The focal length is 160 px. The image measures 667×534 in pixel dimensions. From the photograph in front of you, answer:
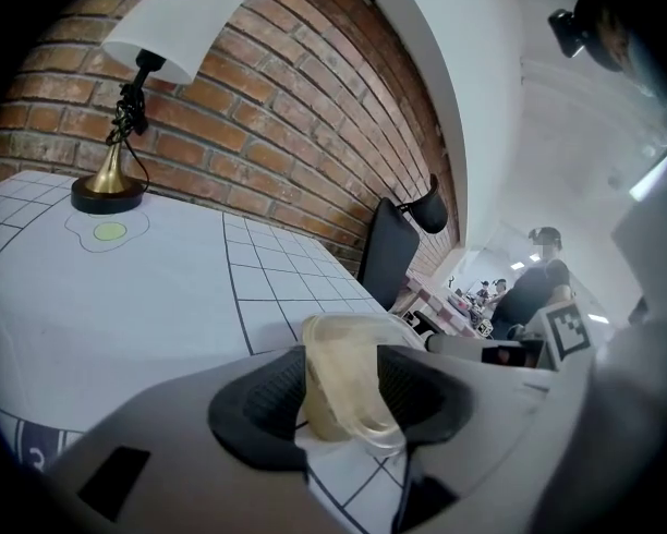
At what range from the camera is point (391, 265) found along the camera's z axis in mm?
692

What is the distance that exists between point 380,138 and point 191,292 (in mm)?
630

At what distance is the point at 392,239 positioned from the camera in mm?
631

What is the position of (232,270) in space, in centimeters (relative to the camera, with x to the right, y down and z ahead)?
(-13.6, 0.5, 20.3)

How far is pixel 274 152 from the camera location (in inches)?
13.06

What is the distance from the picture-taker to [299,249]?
0.396 meters

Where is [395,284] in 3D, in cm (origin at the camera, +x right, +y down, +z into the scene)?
(30.7, 9.0, 78.9)

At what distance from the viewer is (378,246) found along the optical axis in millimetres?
564

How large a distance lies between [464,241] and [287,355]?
2.411 meters

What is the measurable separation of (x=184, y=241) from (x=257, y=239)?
0.144 meters

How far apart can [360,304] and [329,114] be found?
18.51 inches

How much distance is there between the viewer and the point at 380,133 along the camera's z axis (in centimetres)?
44.1

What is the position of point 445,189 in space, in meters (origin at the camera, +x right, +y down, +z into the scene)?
(0.737, -0.519, 0.904)

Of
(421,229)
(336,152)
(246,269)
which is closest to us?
(246,269)

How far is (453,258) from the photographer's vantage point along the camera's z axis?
2.087m

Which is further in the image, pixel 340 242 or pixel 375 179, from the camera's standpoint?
pixel 340 242

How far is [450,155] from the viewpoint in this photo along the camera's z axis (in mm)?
631

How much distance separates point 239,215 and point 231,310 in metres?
0.315

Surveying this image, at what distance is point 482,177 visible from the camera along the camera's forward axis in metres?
0.822

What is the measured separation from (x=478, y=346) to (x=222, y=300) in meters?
0.264

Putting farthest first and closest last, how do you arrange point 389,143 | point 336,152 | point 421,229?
point 421,229, point 389,143, point 336,152

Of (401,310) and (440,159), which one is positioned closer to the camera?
(440,159)

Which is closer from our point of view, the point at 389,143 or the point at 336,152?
the point at 336,152
